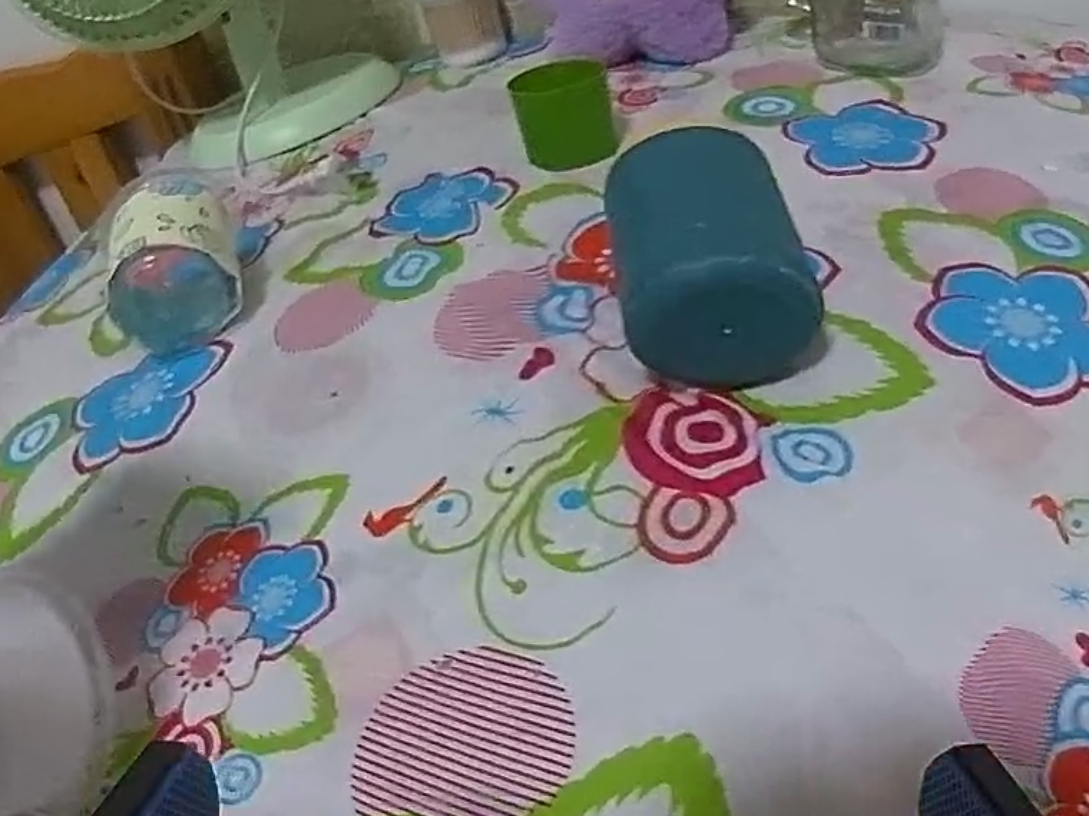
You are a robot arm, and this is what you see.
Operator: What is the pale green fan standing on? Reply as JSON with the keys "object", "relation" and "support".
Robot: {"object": "pale green fan", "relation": "on", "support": "table with a floral tablecloth"}
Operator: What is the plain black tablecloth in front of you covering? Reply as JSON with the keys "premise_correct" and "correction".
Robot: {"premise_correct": false, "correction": "The tablecloth isn't plain black; it is white with a colourful pattern of flowers, leaves and circles, and it covers the table."}
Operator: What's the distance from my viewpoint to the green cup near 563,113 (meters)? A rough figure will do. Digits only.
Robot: 0.41
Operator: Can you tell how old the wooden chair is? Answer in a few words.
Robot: No, its age can't be seen.
